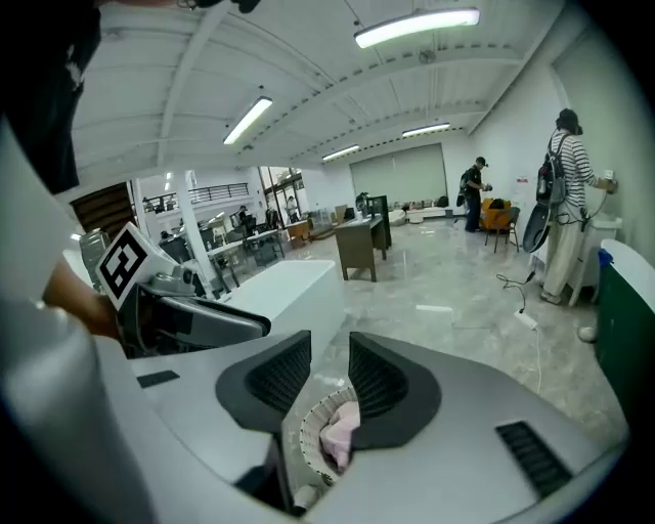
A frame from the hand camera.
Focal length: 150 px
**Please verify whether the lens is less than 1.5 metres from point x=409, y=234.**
No.

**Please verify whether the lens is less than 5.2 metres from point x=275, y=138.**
Yes.

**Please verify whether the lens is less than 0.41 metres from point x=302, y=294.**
No.

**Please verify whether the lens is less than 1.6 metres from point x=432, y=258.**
No.

